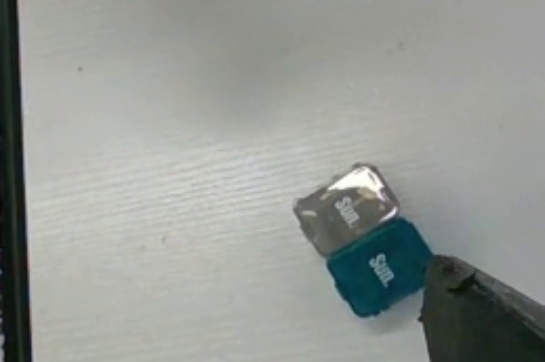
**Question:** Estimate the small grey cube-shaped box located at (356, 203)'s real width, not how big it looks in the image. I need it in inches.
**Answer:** 1.0 in

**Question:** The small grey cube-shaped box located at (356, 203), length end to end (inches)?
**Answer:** 1.5 in

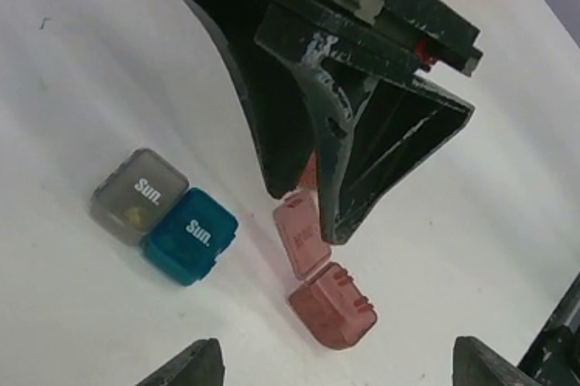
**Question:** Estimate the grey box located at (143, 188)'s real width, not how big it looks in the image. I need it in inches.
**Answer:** 1.1 in

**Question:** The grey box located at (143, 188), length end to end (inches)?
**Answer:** 1.6 in

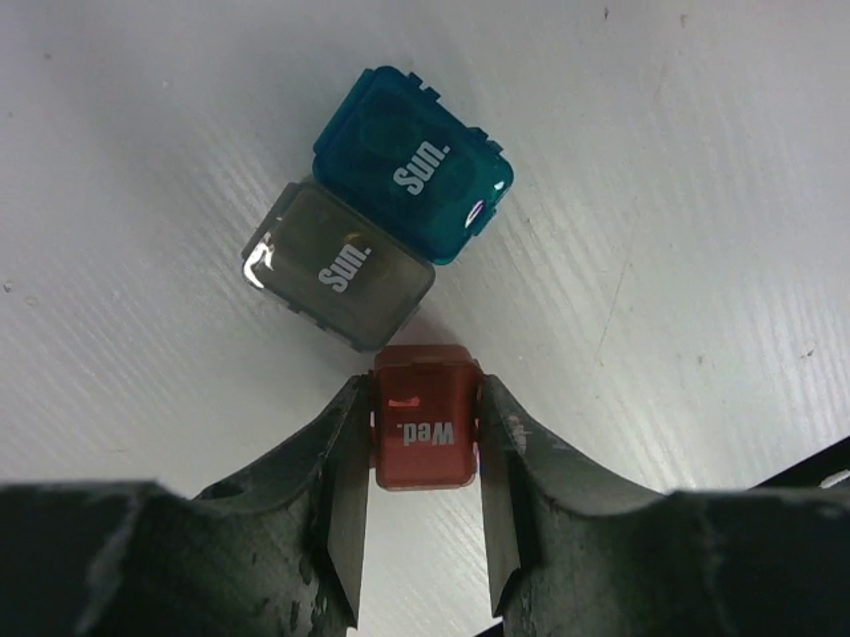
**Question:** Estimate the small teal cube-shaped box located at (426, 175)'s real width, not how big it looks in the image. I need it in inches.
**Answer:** 1.1 in

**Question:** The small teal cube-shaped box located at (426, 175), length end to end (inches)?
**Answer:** 1.6 in

